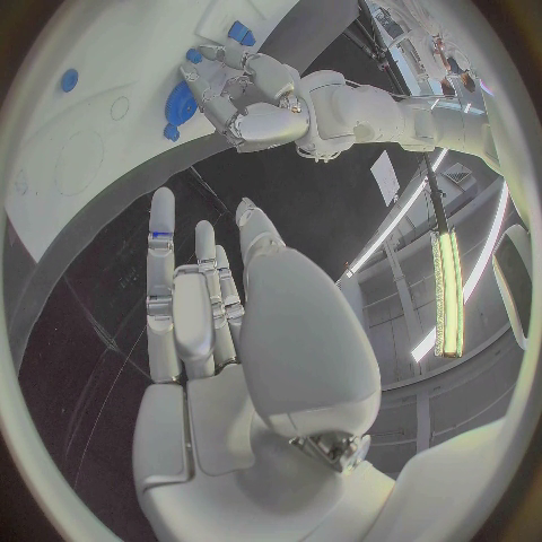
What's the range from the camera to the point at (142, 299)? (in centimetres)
about 53.4 centimetres
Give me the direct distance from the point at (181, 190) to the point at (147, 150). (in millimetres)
about 749 millimetres
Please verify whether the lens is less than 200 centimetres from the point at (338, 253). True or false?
true
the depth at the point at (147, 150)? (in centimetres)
about 16.0 centimetres
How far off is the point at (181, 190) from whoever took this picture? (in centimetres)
about 78.7 centimetres
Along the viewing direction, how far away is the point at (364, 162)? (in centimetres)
about 85.6 centimetres
